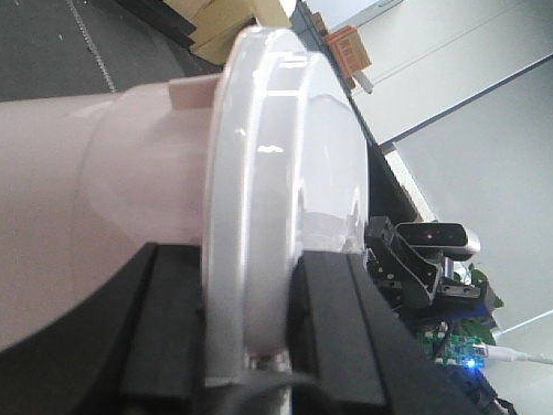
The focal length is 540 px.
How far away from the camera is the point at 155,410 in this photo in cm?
7.4

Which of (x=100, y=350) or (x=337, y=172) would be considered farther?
(x=337, y=172)

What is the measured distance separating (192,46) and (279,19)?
1.755ft

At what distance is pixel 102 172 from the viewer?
0.13 m

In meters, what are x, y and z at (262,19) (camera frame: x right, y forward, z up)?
(-0.050, 1.888, 0.663)

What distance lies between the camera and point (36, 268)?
13.8cm

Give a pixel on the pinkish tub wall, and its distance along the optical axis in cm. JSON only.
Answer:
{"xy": [8, 237], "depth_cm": 13.9}

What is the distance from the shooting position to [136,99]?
5.86 inches

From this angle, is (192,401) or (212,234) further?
(212,234)

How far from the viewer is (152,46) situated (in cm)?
119.9

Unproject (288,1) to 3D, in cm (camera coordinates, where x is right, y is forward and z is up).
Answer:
(4.9, 212.1, 81.4)

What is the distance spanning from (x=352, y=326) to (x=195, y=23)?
152.6cm

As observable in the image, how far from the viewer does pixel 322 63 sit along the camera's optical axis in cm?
13.5

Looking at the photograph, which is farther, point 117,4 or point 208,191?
point 117,4

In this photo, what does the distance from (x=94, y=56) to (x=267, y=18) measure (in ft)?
3.74

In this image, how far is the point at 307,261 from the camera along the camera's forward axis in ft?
0.34

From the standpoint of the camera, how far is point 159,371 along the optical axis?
7.8 centimetres

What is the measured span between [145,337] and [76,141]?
7.7cm
